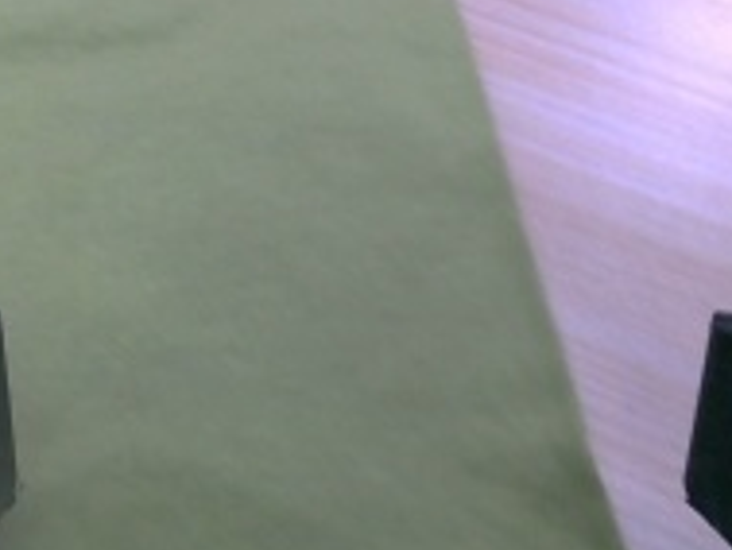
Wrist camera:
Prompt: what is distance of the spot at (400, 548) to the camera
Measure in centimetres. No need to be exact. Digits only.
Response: 12

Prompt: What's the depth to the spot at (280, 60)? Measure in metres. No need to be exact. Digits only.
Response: 0.16

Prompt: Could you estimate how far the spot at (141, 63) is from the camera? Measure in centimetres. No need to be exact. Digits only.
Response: 16

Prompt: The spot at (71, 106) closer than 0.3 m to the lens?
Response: yep

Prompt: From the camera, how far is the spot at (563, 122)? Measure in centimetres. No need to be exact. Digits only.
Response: 16

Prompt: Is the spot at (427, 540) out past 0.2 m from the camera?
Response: nope

